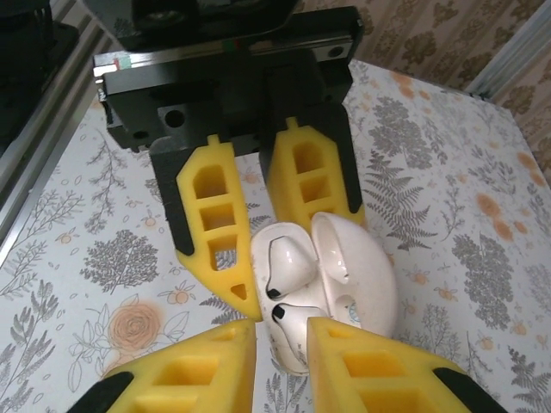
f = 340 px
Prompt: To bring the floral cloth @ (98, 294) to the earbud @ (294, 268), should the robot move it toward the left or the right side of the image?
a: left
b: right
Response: b

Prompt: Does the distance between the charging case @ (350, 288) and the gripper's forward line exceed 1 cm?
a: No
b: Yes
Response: b

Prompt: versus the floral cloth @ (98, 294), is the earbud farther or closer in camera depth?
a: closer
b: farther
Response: a

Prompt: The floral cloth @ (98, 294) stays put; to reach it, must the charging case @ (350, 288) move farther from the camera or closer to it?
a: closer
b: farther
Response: b

